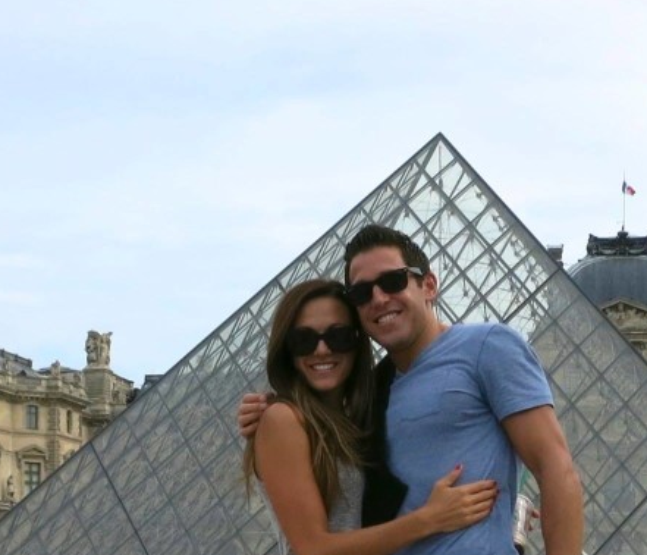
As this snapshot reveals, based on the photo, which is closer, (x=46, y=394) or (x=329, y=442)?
(x=329, y=442)

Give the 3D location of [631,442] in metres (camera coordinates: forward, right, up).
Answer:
(26.57, 4.79, -2.55)

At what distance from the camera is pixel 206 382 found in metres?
29.7

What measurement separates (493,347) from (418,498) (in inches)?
13.4

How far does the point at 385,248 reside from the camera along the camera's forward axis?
12.0 ft

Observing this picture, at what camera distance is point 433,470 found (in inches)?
137

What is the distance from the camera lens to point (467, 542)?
3389 mm

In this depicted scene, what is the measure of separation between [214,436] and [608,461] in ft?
21.4

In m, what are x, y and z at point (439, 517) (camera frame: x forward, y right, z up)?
(3.34, 0.22, -0.47)

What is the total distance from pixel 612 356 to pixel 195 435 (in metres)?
7.03

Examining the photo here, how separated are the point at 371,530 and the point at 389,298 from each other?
517 mm

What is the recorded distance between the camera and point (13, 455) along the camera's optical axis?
2996 inches

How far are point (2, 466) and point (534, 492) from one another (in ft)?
185

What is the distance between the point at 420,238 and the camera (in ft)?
103

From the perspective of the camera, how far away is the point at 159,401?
30.1 meters

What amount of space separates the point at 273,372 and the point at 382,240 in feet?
1.20

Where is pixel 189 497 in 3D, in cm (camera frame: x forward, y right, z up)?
(2801, -217, -355)

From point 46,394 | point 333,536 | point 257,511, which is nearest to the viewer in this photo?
point 333,536

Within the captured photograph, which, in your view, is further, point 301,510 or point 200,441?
point 200,441

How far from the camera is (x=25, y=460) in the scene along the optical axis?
7674 cm

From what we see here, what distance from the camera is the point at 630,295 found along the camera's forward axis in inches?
3015

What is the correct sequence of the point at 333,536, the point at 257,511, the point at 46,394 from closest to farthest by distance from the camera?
the point at 333,536 → the point at 257,511 → the point at 46,394

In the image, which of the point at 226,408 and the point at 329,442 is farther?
the point at 226,408
